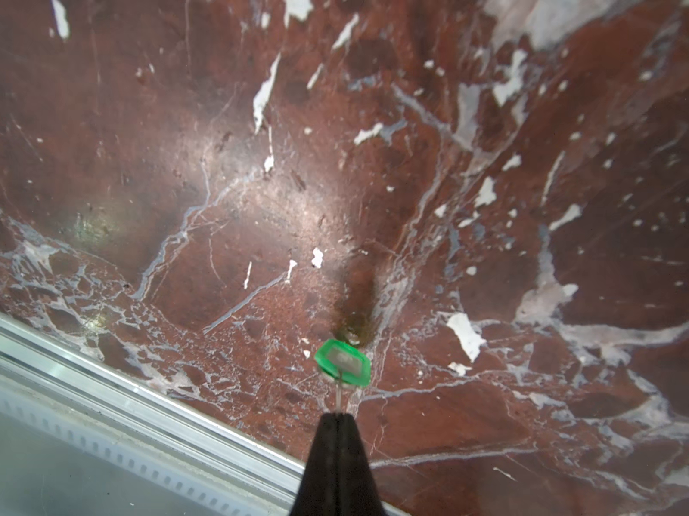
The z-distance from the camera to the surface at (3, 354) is 20.1 centimeters.
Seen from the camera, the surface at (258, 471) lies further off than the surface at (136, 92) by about 11.7 centimeters.
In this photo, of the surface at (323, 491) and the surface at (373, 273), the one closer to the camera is the surface at (323, 491).
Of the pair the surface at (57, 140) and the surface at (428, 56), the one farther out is the surface at (57, 140).
